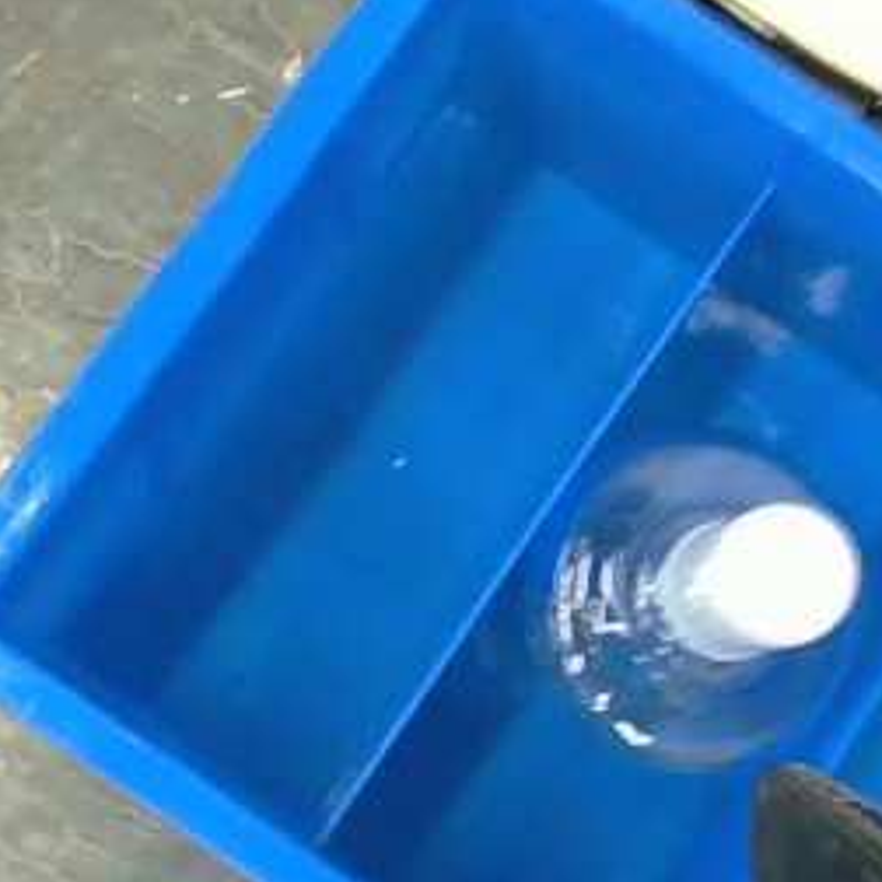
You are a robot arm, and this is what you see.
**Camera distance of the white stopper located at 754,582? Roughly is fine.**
251 mm.

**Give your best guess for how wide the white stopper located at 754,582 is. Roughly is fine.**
27 mm.

